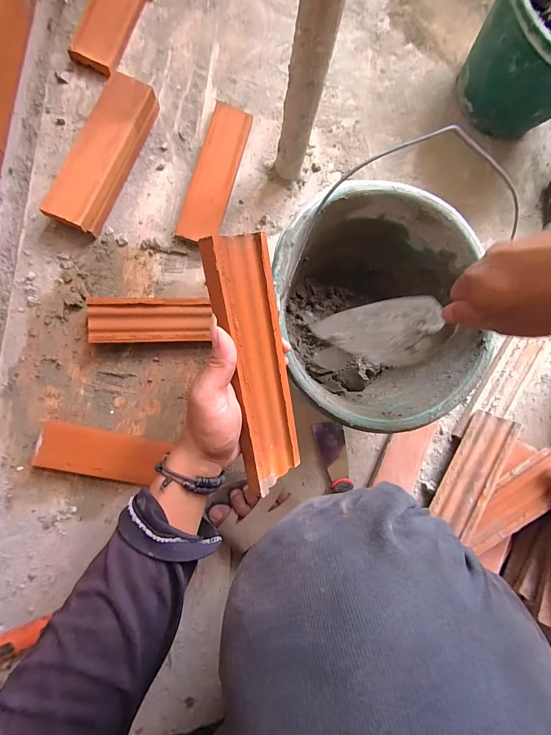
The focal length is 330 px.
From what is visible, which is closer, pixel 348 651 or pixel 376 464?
pixel 348 651

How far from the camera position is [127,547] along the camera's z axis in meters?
0.23

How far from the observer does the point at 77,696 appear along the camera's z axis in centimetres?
20.0

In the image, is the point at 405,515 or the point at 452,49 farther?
the point at 452,49

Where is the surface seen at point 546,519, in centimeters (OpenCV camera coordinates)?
(38.6, 21.7, 46.6)

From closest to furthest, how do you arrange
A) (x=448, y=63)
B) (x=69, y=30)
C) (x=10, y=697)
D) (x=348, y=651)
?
(x=348, y=651) → (x=10, y=697) → (x=69, y=30) → (x=448, y=63)

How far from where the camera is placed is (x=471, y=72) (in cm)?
53.9

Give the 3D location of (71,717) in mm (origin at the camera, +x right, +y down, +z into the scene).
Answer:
(-121, 208, 194)

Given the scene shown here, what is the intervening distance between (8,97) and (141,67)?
192mm

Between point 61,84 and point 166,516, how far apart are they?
617 millimetres

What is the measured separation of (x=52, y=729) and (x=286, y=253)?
38.6cm

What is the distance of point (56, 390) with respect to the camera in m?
0.45

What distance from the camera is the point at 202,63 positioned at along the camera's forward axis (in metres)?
0.52

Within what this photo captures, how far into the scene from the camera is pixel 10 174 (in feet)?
1.53

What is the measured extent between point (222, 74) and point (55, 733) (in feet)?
2.48

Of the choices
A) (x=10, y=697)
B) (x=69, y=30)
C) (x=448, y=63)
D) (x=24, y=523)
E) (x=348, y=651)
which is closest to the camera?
(x=348, y=651)

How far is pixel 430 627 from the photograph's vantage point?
0.10 m

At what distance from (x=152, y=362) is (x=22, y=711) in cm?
35.3

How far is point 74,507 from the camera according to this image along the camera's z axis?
17.60 inches

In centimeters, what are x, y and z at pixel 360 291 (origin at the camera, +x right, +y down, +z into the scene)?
(13.4, -12.0, 51.3)

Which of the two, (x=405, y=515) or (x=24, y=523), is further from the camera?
(x=24, y=523)

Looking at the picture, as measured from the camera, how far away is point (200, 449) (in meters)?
0.26
